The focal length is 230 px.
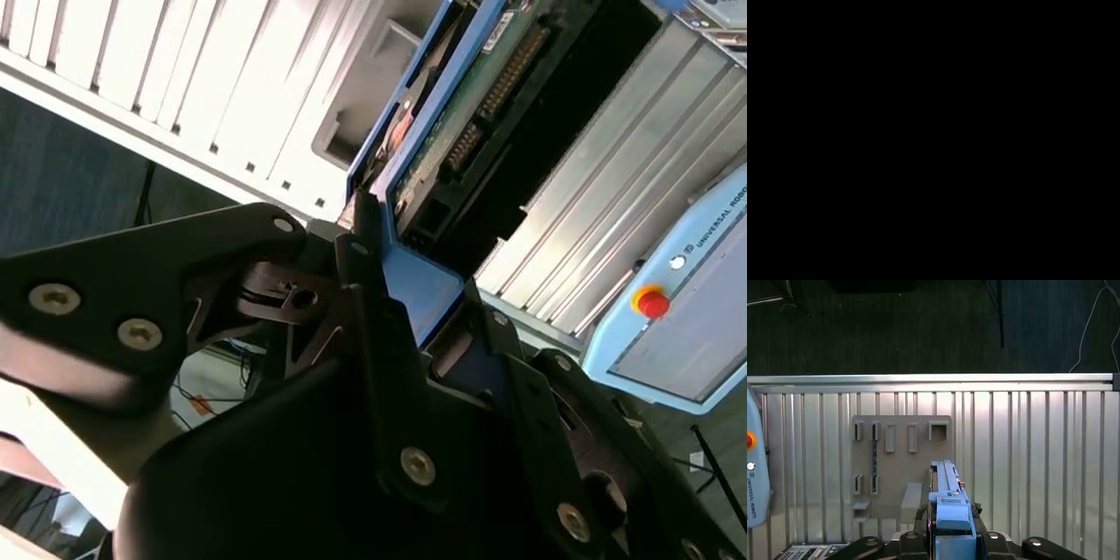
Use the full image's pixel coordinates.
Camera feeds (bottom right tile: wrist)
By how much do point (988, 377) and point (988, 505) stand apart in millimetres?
271

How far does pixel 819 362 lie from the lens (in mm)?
1279

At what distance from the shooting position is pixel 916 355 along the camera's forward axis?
1.276 metres

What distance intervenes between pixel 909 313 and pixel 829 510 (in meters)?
1.116

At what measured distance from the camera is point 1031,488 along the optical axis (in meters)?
0.489

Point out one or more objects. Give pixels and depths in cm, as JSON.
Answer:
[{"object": "grey fixture plate", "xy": [898, 448], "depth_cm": 47.4}, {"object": "disk", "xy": [947, 490], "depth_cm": 17.1}, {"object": "slatted table", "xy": [1026, 455], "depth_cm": 48.7}]

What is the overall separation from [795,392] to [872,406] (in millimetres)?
164

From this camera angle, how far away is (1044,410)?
0.485m

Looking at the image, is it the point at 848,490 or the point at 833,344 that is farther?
the point at 833,344

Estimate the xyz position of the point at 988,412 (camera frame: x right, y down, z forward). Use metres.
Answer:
(0.114, -0.021, 0.485)

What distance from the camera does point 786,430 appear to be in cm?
48.2

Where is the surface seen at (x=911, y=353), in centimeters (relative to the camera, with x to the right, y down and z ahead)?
(-12.5, -38.4, 127.5)

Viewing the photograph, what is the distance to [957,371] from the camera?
4.205ft

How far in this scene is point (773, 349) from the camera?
4.198 feet

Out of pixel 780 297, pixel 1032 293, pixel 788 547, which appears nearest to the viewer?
pixel 788 547

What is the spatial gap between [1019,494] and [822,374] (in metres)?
1.206

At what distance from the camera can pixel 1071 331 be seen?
51.17 inches

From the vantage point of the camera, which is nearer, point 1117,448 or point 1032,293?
point 1117,448
